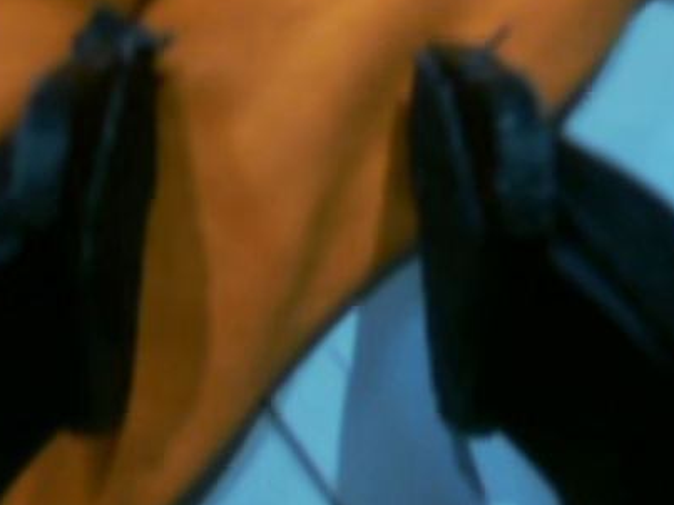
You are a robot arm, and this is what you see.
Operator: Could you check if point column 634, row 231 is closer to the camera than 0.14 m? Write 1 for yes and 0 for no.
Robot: 1
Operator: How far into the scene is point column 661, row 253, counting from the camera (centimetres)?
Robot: 7.4 cm.
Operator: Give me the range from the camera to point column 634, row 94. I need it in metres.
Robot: 0.137 m.
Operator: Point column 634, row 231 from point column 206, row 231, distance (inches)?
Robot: 2.3 in.
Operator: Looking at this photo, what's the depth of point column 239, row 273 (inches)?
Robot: 4.6 in.
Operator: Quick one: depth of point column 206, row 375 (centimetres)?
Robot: 11.6 cm.
